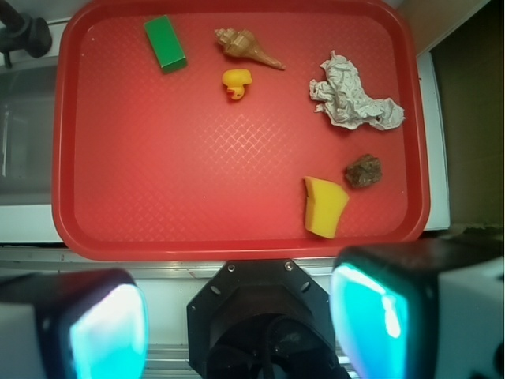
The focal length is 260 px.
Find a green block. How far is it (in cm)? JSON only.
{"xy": [166, 44], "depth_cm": 28.1}
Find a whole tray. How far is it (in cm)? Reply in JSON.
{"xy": [78, 157], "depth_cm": 27.9}
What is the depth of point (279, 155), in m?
0.287
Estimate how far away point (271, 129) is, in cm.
28.8
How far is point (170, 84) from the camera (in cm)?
28.7
